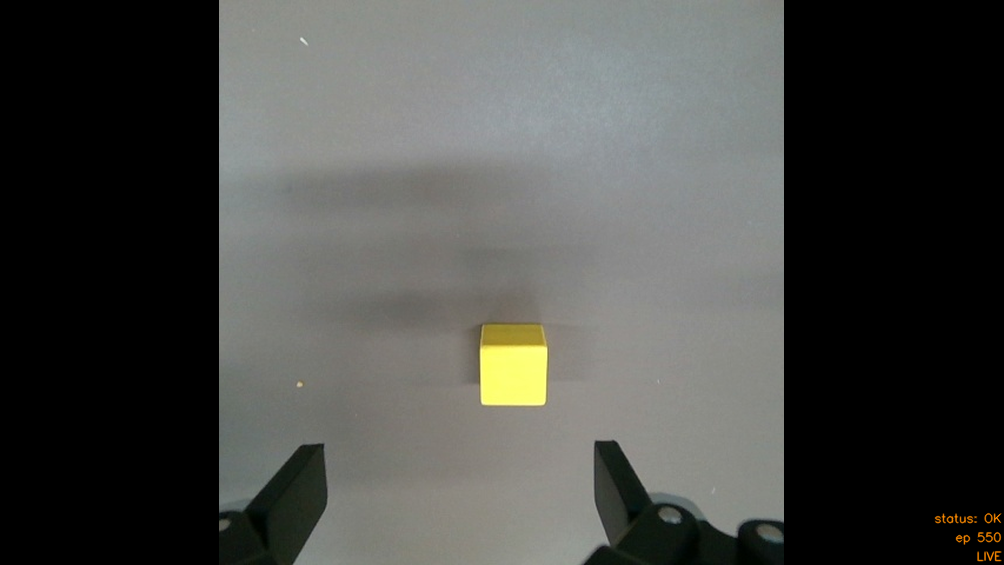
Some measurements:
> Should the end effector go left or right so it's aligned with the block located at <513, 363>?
right
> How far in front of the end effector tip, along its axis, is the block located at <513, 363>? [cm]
Around 17.4 cm forward.
